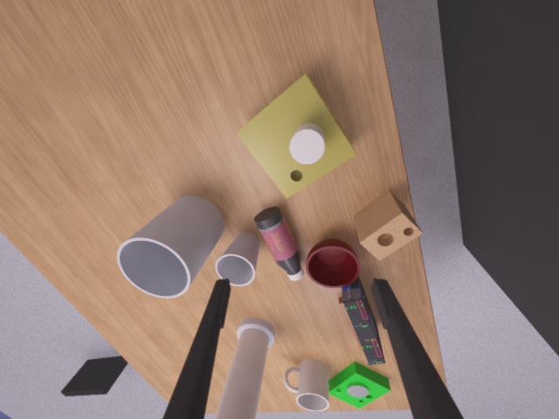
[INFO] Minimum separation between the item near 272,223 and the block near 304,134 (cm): 3.9
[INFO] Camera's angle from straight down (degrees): 29
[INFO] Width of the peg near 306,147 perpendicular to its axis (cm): 3.9
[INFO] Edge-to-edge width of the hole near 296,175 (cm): 1.7
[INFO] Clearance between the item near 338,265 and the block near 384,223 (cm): 3.1
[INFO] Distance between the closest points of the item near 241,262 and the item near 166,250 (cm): 1.7
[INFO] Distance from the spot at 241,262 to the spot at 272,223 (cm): 11.5
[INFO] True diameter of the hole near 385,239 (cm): 2.1
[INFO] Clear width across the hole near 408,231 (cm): 1.3
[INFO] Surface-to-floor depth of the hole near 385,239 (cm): 1.7
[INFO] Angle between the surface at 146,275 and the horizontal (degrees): 90
